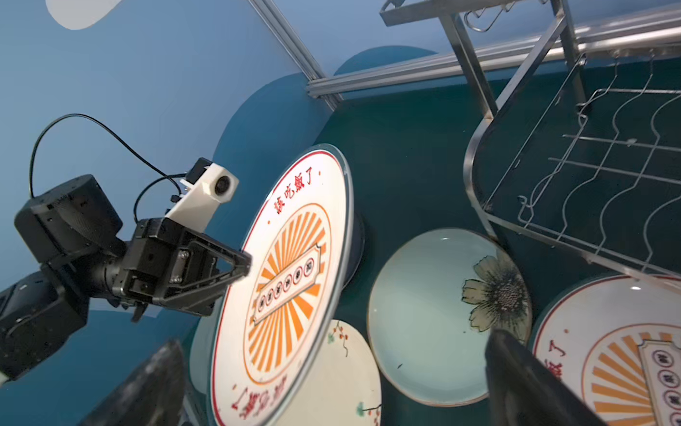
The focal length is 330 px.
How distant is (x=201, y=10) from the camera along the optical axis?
679 mm

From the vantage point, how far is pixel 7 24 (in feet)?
1.614

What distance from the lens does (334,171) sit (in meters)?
0.222

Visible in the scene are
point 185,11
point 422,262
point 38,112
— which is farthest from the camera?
point 185,11

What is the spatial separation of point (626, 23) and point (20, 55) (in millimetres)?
924

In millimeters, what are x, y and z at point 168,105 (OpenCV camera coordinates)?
(-378, -221, 674)

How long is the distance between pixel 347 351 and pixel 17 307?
1.198 ft

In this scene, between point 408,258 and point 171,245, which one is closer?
point 171,245

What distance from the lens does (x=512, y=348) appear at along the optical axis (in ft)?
0.299

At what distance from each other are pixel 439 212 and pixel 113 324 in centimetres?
68.6

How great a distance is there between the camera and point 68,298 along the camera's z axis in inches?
12.10

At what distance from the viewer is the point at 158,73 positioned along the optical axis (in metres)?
0.650

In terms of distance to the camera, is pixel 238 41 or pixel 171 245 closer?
pixel 171 245

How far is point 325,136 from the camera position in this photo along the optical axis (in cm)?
86.5

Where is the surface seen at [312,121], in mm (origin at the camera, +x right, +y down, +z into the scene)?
(-82, -250, 911)

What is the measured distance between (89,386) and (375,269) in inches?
24.87

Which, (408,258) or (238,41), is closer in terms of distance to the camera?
(408,258)

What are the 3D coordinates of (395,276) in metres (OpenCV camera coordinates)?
(0.077, 0.081, 0.485)

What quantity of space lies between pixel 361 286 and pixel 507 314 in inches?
8.33

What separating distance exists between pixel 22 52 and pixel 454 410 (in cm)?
82.2

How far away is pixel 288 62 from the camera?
840mm

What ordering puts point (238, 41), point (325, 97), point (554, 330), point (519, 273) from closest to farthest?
point (554, 330), point (519, 273), point (238, 41), point (325, 97)

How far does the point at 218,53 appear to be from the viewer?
2.359 ft
